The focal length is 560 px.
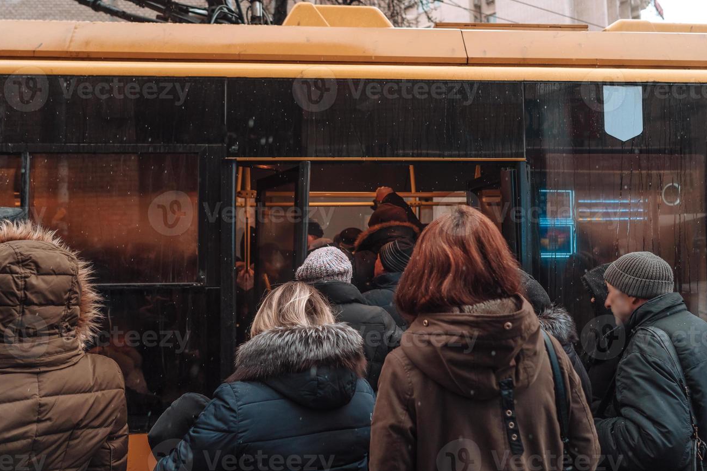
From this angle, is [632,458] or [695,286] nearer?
[632,458]

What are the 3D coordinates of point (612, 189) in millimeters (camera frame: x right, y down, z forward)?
(1618, -284, 3500)

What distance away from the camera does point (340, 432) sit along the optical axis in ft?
6.17

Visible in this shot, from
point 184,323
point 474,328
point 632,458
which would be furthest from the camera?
point 184,323

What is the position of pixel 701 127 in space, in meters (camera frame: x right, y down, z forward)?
(2.19, -0.68, 3.52)

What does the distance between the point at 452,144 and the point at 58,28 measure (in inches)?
99.2

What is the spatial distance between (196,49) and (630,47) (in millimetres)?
2779

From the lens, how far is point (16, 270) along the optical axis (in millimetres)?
1731

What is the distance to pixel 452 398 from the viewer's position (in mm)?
1526

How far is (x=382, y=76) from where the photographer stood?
3451 millimetres

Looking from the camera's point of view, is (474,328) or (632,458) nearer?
(474,328)

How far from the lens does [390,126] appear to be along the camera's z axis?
344 cm

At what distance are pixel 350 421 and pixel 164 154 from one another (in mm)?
2081

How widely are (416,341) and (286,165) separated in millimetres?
2131

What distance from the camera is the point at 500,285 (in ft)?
5.16

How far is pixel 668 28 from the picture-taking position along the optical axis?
391 cm

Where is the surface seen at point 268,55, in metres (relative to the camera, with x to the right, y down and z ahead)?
(-0.52, -1.11, 3.44)

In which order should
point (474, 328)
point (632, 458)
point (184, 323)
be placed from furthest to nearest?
point (184, 323) > point (632, 458) > point (474, 328)

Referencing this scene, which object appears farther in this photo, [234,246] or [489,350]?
[234,246]

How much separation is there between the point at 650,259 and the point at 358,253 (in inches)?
100

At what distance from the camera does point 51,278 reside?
179 cm

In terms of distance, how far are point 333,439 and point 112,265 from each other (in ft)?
6.32

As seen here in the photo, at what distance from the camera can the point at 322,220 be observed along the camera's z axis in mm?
7720
